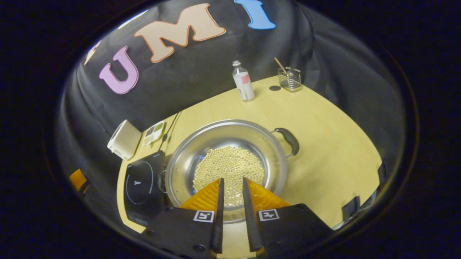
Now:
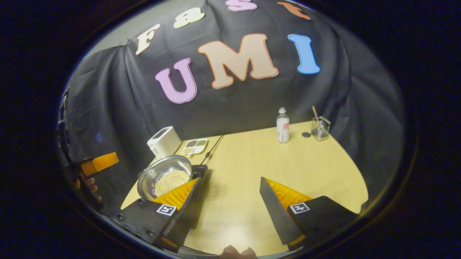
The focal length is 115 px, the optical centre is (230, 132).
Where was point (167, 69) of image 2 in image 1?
[108, 64]
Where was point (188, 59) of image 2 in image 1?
[125, 47]
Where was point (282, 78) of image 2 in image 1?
[231, 35]
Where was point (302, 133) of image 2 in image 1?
[270, 87]
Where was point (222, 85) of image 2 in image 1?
[162, 56]
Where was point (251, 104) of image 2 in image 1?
[200, 68]
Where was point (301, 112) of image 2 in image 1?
[263, 67]
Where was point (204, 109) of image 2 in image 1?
[151, 89]
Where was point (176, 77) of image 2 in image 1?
[117, 68]
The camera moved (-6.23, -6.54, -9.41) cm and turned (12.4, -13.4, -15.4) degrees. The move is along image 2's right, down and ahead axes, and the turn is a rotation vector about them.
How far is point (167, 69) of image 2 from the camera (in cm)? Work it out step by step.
Match in image 1: (108, 64)
Lens distortion: too large to triangulate
Depth ≈ 51.7 cm
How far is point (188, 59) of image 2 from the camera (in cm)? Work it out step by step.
Match in image 1: (125, 47)
Lens distortion: too large to triangulate
Depth ≈ 48.8 cm
